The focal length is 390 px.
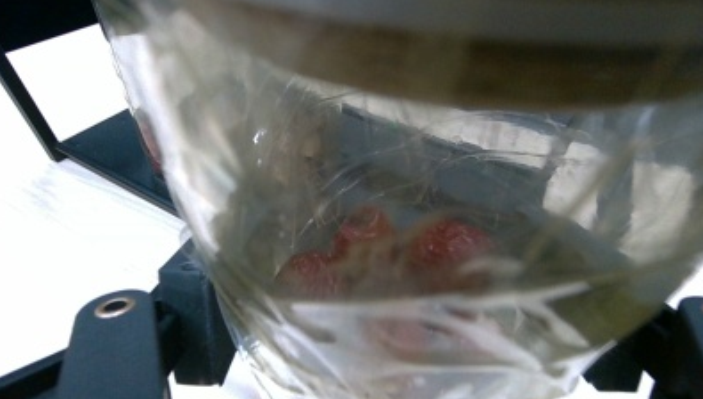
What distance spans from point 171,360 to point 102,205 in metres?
0.283

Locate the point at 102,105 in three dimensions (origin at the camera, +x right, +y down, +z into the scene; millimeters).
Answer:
(-256, -96, 396)

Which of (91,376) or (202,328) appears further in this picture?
(202,328)

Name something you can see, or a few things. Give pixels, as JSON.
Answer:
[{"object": "jar", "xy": [422, 207]}]

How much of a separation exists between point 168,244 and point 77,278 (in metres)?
0.058

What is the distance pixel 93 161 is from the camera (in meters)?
0.317

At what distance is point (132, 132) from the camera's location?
346 mm

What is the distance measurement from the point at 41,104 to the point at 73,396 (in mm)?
460

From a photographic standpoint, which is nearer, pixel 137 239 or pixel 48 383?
pixel 48 383

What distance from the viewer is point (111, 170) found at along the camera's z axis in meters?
0.310

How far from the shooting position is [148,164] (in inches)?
12.49

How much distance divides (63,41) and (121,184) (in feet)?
1.088

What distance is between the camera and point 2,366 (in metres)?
0.213

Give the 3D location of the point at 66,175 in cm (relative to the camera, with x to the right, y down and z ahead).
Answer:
(-23.7, -2.0, 32.1)

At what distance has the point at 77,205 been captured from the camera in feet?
0.981

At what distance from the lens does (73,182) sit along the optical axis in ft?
1.037

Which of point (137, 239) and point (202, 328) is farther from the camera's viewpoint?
point (137, 239)

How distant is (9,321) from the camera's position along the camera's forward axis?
0.757ft
